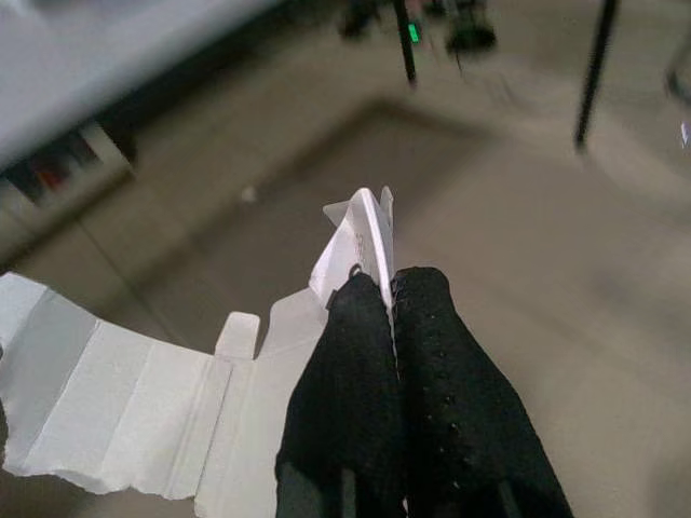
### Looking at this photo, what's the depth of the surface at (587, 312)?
About 34 in.

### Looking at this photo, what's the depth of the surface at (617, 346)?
About 32 in.

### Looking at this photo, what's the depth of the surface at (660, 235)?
About 36 in.

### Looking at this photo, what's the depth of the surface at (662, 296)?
About 33 in.

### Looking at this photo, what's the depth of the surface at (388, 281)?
About 4 in.

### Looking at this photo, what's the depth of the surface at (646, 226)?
About 36 in.

